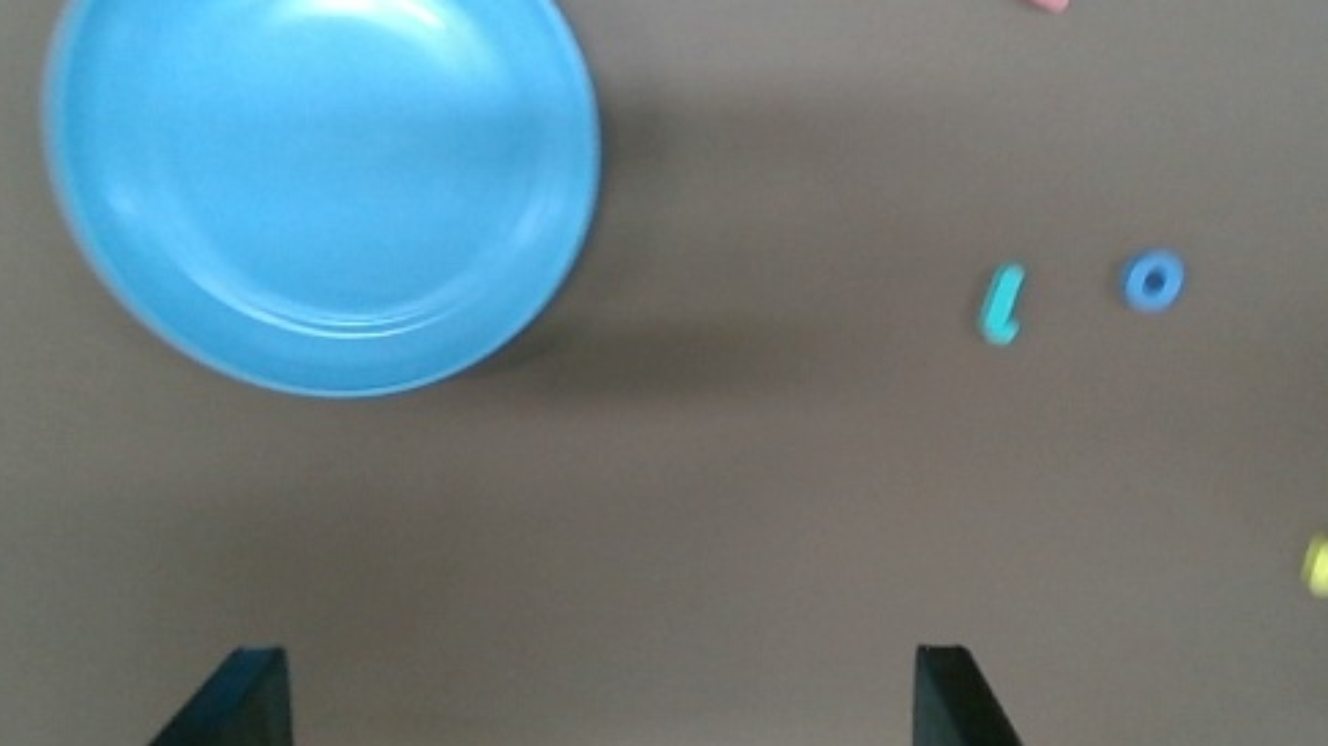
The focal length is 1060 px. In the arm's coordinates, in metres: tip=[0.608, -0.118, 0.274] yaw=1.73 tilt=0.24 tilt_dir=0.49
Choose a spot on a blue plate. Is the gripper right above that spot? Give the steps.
Blue plate: at (323, 129)
Going straight down, the gripper lands at: (590, 223)
Gap right in the picture ~ -0.101 m
Gap up in the picture ~ 0.037 m
Picture right, in the arm's axes = (cos(yaw), sin(yaw)) = (cos(1.73), sin(1.73)) = (-0.159, 0.987)
Picture up, in the arm's axes = (-sin(yaw), cos(yaw)) = (-0.987, -0.159)
Move = gap right * picture right + gap up * picture up = -0.101 * (-0.159, 0.987) + 0.037 * (-0.987, -0.159) = (-0.020, -0.106) m
New position = tip + move = (0.608, -0.118) + (-0.020, -0.106) = (0.588, -0.224) m
Distance to move = sqrt((-0.020)**2 + (-0.106)**2) = 0.108 m
Lined up (within 0.02 m)? 0.108 >= 0.02, so no
